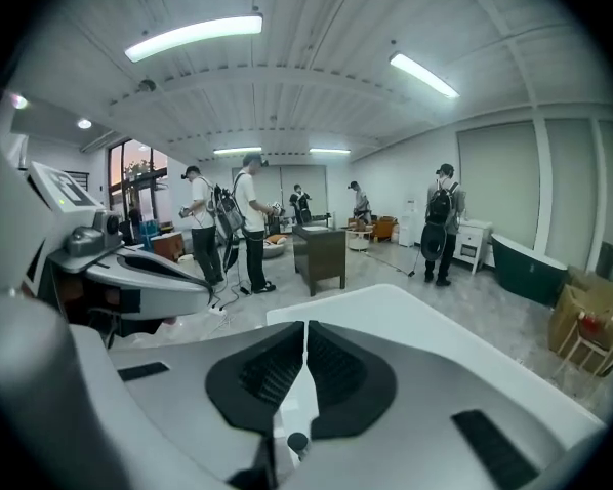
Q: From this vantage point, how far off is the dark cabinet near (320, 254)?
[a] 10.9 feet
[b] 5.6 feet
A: [b]
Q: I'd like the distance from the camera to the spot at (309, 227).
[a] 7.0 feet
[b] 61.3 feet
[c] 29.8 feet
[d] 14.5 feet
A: [a]
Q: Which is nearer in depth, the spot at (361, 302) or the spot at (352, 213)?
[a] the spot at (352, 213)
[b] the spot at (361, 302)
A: [b]
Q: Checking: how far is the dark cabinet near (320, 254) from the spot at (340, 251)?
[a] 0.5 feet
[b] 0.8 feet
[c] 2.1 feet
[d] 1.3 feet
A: [b]
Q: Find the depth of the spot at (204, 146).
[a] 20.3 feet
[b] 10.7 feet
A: [b]
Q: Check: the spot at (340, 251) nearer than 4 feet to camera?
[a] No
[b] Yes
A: [a]
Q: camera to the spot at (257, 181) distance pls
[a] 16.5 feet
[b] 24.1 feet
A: [a]
